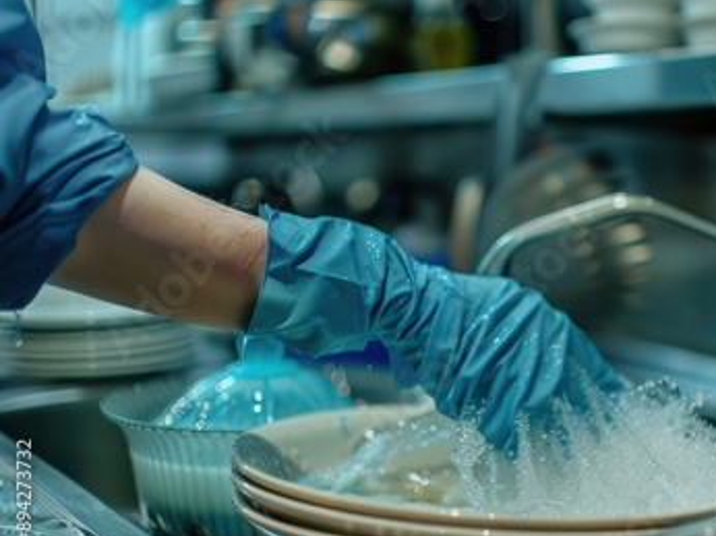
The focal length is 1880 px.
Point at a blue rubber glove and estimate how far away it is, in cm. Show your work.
Position in the image: (423, 323)
Endpoints: (270, 261), (617, 390)
Span in pixels = √((617 − 270)² + (390 − 261)²) = 370 px
Physical span ≈ 17.7 cm
Depth = focal length × physical span / span in pixels = 1880 × 17.7 / 370 = 89.9 cm
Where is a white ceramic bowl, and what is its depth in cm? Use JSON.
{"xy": [338, 441], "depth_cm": 96.1}
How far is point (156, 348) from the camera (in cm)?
130.2
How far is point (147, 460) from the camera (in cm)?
100.7
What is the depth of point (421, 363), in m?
0.914
